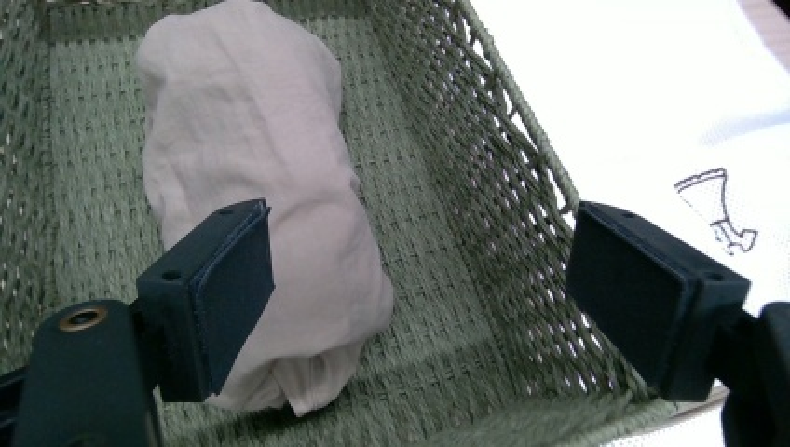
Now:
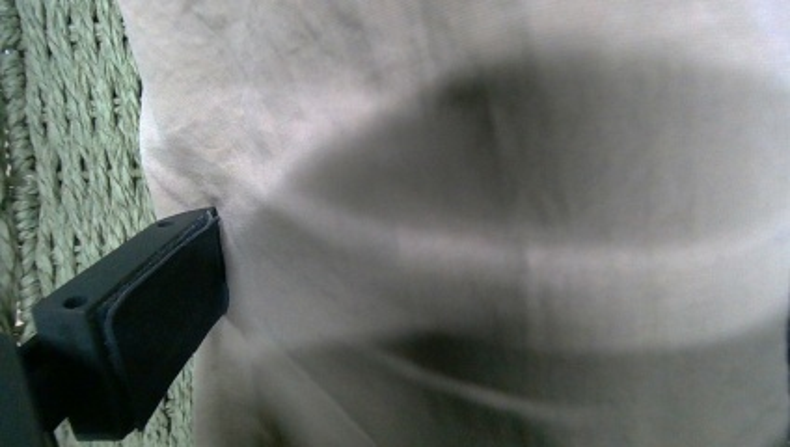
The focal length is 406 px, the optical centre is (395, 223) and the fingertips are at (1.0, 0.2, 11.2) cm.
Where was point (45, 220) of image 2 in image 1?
[61, 238]
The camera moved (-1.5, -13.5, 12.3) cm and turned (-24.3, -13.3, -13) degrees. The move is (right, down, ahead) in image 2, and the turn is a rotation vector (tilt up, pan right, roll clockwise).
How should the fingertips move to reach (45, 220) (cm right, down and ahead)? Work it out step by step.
In image 1: (61, 238)
Lens distortion: small
Without the rotation = (61, 238) rotated by (24.3, 13.3, 13) degrees = (194, 4)
Parallax in y = 4 - 220 = -216 px
Pixels from centre = 4 - 223 = -219 px
Depth = (focal length * move down - pixels from centre * move ahead) / parallax = (406 * (-13.5) - (-219) * 12.3) / (-216) = (-5481 - (-2693.7)) / (-216) = -2787.3 / (-216) = 12.9 cm
Right of the camera = (x - centre x) * depth / focal length = (45 - 395) * 12.9 / 406 = -11.1 cm
Down from the camera = (y - centre y) * depth / focal length = (220 - 223) * 12.9 / 406 = -0.1 cm
From the fingertips = (right, down, depth) - fingertips = (-11.1, -0.1, 12.9) - (1.0, 0.2, 11.2) = (-12.1, -0.3, 1.7) cm
Would closing now pinch that exact spot? no
